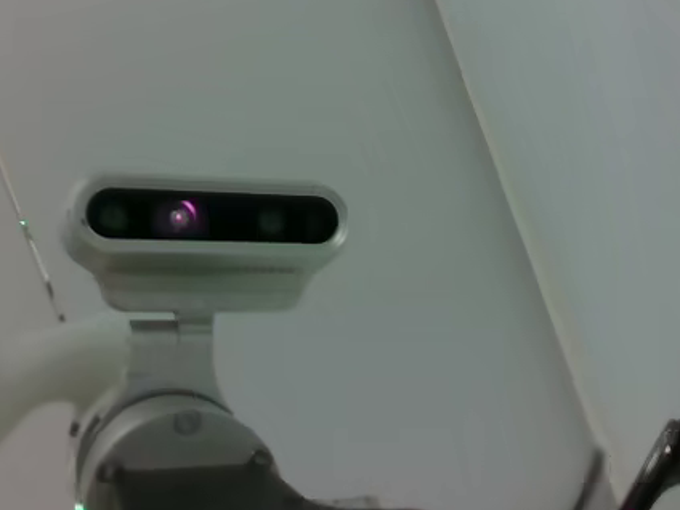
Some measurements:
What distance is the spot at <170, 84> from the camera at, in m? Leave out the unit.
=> 0.756
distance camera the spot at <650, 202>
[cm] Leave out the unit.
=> 65.5
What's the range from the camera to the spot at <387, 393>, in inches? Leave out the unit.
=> 31.2
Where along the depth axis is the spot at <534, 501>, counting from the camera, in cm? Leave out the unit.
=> 82.1
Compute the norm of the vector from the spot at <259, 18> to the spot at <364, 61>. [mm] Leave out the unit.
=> 93
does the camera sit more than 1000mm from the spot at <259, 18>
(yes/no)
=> No
